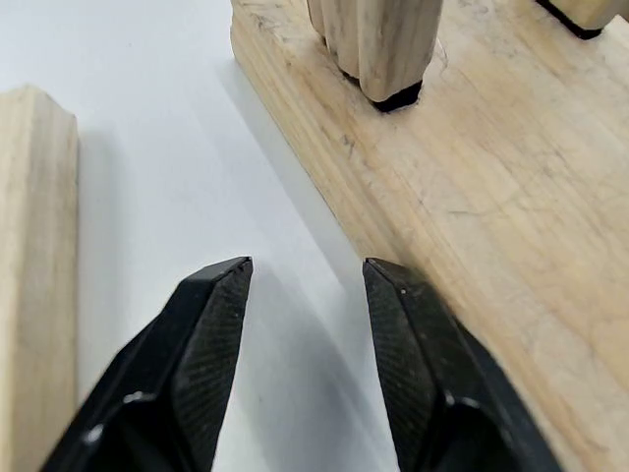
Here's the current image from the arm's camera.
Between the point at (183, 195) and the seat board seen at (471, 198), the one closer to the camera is the seat board seen at (471, 198).
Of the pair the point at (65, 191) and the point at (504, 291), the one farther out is the point at (65, 191).
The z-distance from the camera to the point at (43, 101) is 113 mm.
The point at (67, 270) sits 106 mm from the camera.
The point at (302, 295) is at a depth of 110 mm.
